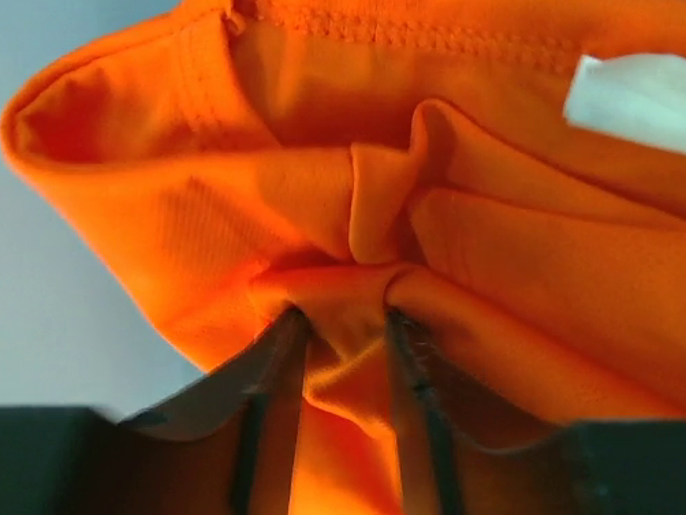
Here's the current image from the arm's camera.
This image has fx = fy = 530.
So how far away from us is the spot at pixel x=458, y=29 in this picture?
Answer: 100 millimetres
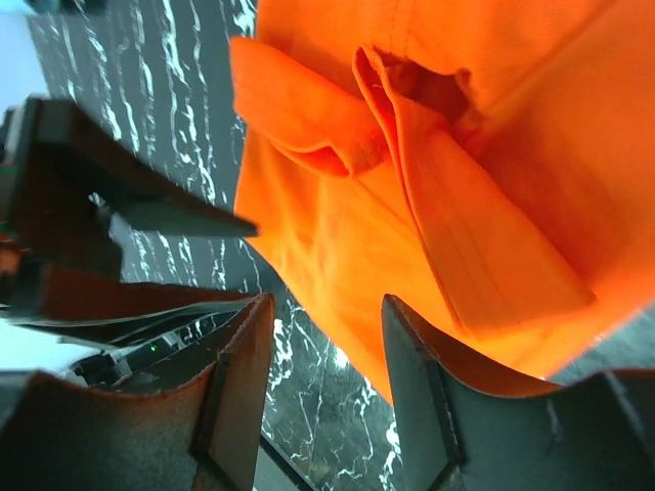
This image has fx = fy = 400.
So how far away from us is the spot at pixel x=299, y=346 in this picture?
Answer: 341 millimetres
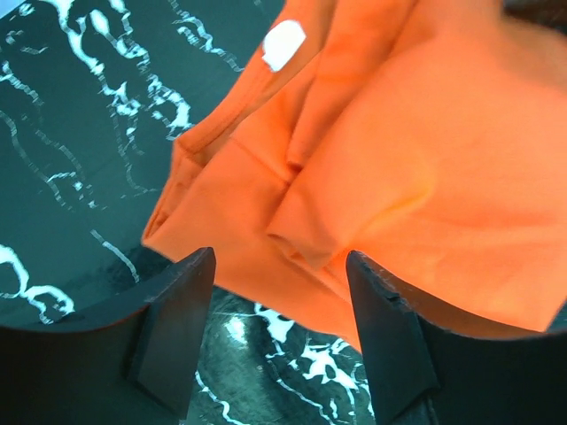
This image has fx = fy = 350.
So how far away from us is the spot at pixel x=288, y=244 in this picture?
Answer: 183 millimetres
